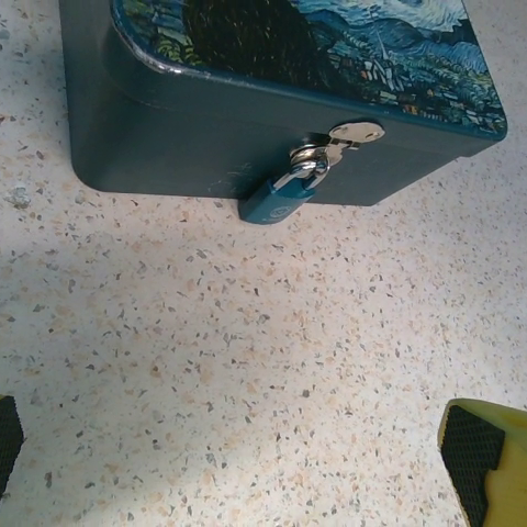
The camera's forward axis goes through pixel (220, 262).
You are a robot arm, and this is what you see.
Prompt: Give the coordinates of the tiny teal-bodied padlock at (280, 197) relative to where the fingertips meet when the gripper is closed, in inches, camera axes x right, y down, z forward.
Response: [0.9, -2.4, 3.3]

